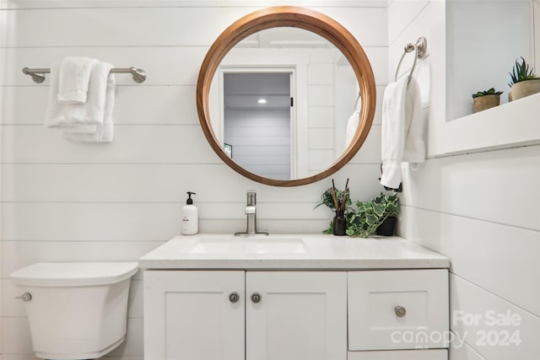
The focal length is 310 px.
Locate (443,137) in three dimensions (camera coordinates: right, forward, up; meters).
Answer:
(0.57, 1.02, 0.14)

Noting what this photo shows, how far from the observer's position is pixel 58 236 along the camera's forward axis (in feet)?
4.90

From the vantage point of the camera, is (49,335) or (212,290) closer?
(212,290)

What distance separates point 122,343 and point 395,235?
4.52ft

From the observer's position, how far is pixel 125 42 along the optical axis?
150 cm

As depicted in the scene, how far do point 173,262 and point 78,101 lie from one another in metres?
0.84

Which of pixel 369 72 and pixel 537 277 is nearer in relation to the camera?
pixel 537 277

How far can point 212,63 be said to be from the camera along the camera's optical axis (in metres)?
1.47

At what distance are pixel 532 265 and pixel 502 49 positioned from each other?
60 centimetres

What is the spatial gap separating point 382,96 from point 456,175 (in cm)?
66

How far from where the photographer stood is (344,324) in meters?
1.00

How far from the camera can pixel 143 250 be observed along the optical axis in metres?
1.50

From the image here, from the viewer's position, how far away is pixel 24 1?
4.96 ft

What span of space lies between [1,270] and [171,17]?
147 centimetres

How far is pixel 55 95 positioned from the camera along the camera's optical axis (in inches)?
53.6

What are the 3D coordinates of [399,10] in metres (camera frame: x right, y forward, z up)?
(0.57, 1.38, 0.75)

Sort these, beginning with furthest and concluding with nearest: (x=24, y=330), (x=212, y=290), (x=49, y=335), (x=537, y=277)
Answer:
1. (x=24, y=330)
2. (x=49, y=335)
3. (x=212, y=290)
4. (x=537, y=277)

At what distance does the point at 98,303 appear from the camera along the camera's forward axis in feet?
4.22

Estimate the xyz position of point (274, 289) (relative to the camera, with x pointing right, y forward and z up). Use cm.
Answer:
(2, 101, -35)

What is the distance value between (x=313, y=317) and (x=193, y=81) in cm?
116

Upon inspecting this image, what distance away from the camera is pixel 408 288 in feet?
3.29

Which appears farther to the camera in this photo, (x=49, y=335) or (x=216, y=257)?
(x=49, y=335)

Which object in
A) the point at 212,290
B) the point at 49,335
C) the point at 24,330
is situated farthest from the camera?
the point at 24,330
